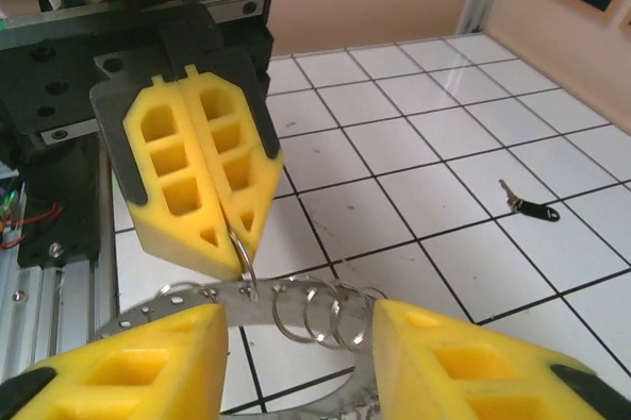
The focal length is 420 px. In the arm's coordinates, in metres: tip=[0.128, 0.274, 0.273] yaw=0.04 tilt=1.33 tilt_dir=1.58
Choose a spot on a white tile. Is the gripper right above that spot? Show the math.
White tile: pixel (493, 279)
Spot straight below the gripper: below the image
Offset right in the image ≈ 0.215 m
Offset up in the image ≈ 0.193 m
Image right, in the arm's axes = (cos(yaw), sin(yaw)) = (cos(0.04), sin(0.04)) = (0.999, 0.040)
Image up, in the arm's axes = (-sin(yaw), cos(yaw)) = (-0.040, 0.999)
Move = offset right × image right + offset up × image up = 0.215 × (0.999, 0.040) + 0.193 × (-0.040, 0.999) = (0.207, 0.201) m
Goal = tip + move = (0.128, 0.274) + (0.207, 0.201) = (0.335, 0.475) m
Length of the move = √(0.207² + 0.201²) = 0.289 m
Lined up (within 0.02 m)? 0.289 ≥ 0.02, so no
